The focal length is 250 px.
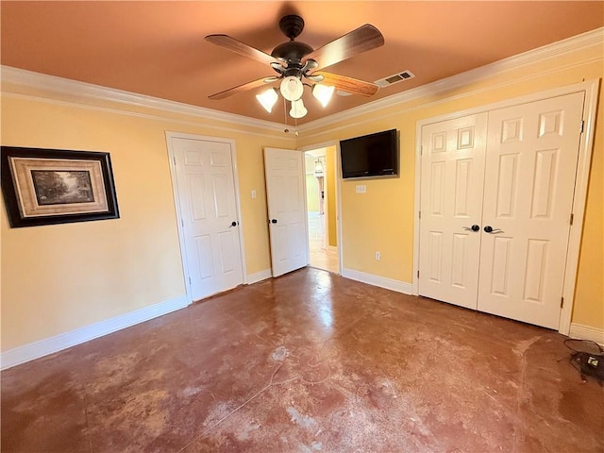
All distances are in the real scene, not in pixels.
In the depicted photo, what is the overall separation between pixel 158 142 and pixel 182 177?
444mm

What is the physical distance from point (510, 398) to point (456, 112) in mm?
2427

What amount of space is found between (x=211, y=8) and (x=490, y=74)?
238 cm

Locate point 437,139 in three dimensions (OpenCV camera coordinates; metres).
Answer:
(1.45, -0.93, 2.71)

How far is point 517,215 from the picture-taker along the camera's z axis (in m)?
2.31

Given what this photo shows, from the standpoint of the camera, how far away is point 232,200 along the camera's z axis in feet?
11.6

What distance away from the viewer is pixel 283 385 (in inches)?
70.6

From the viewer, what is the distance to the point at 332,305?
2994 mm

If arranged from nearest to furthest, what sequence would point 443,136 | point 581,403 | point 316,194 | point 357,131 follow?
point 581,403 < point 443,136 < point 357,131 < point 316,194

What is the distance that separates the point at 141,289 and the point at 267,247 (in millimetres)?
1777

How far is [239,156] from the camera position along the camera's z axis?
141 inches

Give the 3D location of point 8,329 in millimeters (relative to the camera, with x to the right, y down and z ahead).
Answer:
(-2452, 865, 2123)

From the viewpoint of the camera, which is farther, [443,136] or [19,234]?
[443,136]

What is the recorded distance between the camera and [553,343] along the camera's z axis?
2102mm

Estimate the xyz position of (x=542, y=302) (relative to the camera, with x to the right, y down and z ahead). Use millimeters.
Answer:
(2167, 685, 2289)

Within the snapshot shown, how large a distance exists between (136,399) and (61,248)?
61.5 inches

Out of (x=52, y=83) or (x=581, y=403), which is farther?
(x=52, y=83)

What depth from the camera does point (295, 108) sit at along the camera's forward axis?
1.87 meters

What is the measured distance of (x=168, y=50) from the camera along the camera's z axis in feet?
5.97

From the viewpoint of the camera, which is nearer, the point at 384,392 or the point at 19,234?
the point at 384,392

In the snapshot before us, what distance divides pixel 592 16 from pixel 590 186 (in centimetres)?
116

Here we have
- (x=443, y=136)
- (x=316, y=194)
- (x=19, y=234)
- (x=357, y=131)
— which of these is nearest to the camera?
(x=19, y=234)

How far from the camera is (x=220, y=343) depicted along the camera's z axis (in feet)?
7.72
